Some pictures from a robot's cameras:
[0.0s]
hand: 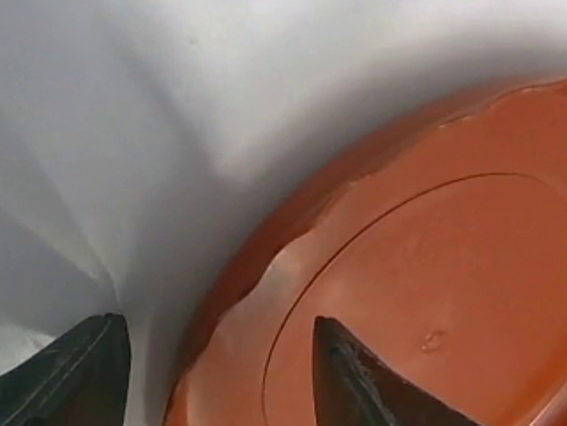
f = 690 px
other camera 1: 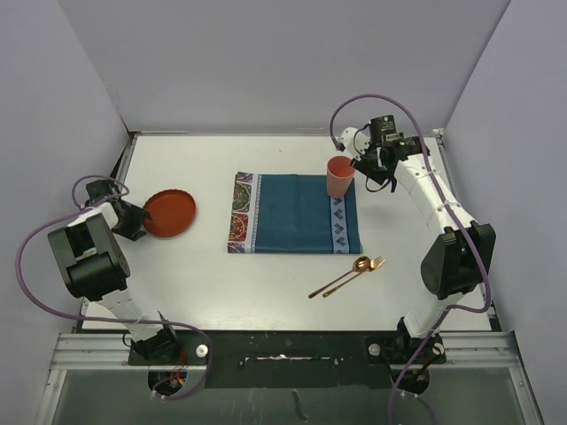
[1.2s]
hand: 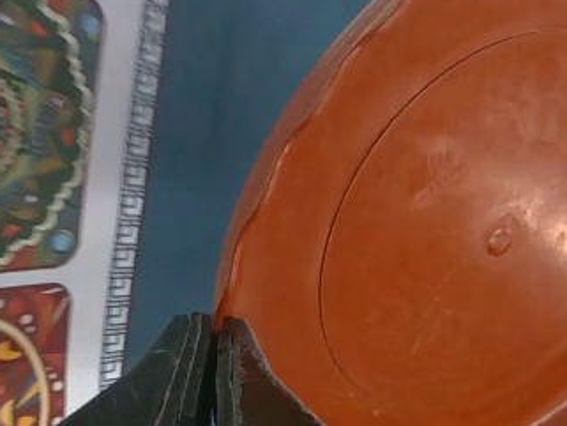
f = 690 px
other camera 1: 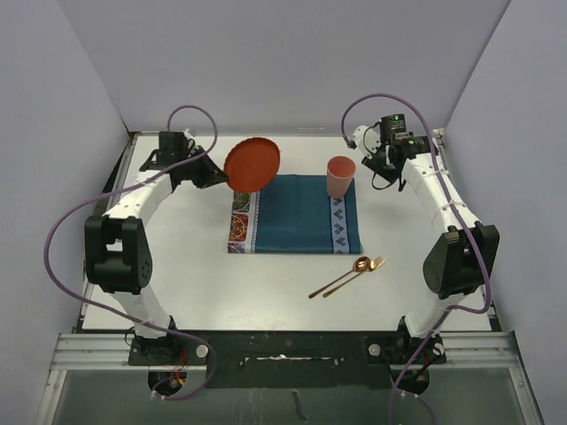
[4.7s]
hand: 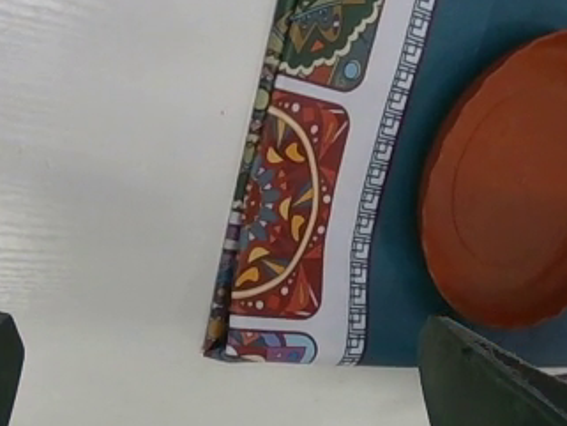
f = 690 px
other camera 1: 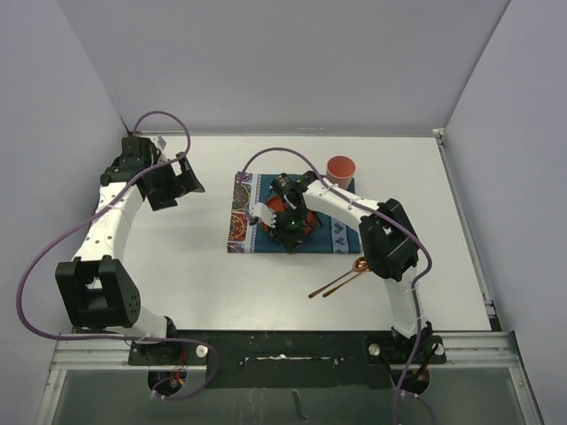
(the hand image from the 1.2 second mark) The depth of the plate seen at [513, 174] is 182 mm.
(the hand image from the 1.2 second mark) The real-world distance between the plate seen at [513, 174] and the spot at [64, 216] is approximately 177 mm.
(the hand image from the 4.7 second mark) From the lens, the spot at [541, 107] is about 408 mm away.
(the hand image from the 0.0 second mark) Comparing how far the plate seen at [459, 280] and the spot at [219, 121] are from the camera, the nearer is the spot at [219, 121].
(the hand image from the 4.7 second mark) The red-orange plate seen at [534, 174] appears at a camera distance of 421 mm.
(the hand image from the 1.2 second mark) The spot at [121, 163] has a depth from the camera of 294 mm.
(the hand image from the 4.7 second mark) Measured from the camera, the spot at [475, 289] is 415 mm away.
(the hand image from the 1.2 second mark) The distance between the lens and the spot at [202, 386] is 102 mm.
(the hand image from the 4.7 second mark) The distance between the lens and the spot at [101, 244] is 306 mm.
